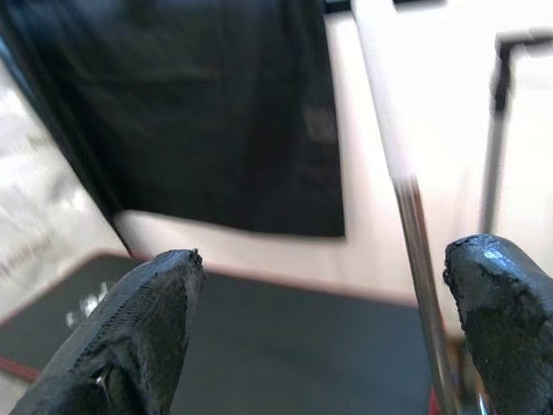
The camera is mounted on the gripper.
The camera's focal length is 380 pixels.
Taking depth into account, what's the distance between the spot at pixel 359,136 and the spot at pixel 156,134? Reply in plain English.
Going straight from the spot at pixel 359,136 to the spot at pixel 156,134 covers 17.6 inches.
Could you work out the distance between the spot at pixel 121,237 and the spot at pixel 174,298? Reply in plain English.
The 3D distance between the spot at pixel 121,237 and the spot at pixel 174,298 comes to 39.1 inches.
whats closer to the camera the spot at pixel 45,156 or the spot at pixel 174,298
Reply in plain English.
Weighing the spot at pixel 45,156 against the spot at pixel 174,298 for camera distance, the nearer is the spot at pixel 174,298.
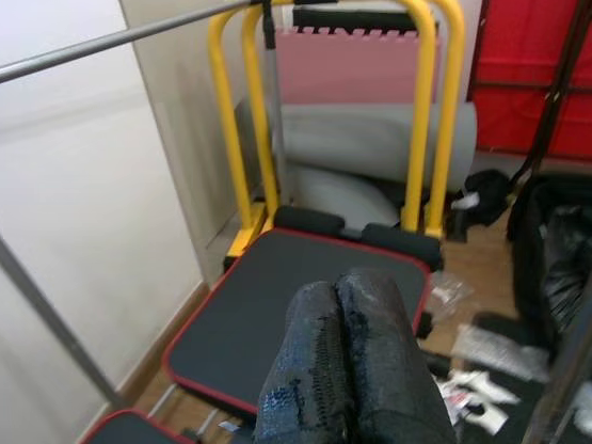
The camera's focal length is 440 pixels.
Taking depth into account, what's the distance between the spot at pixel 434,156 and the spot at pixel 412,207? Reply in plain English.
Going straight from the spot at pixel 434,156 to the spot at pixel 412,207 covers 5.9 inches.
Could you work out the distance between the spot at pixel 187,130 and the spot at pixel 421,59? Reply in plain English.
The 3D distance between the spot at pixel 187,130 and the spot at pixel 421,59 comes to 24.2 inches.
whats closer to the camera the spot at pixel 412,207 or the spot at pixel 421,59
Reply in plain English.
Weighing the spot at pixel 412,207 against the spot at pixel 421,59 for camera distance, the nearer is the spot at pixel 421,59.
